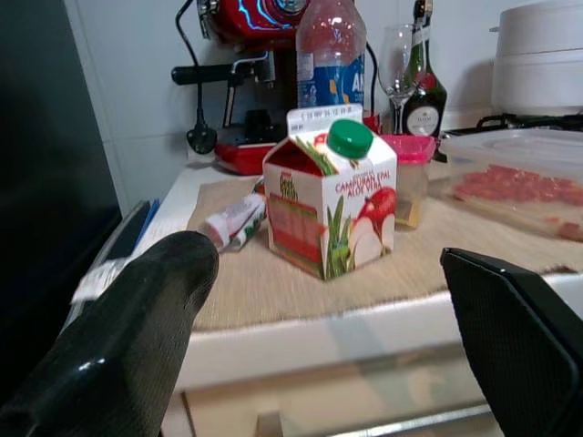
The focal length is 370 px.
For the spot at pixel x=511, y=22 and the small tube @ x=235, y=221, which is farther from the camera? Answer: The spot at pixel x=511, y=22.
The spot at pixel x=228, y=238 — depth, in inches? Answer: 11.5 in.
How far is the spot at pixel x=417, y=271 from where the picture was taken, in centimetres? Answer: 25.1 cm.
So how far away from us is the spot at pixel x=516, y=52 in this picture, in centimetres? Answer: 58.6 cm.
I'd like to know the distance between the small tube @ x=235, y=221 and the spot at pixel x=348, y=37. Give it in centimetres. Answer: 19.3 cm.
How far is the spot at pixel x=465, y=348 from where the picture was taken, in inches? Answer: 3.6 in.
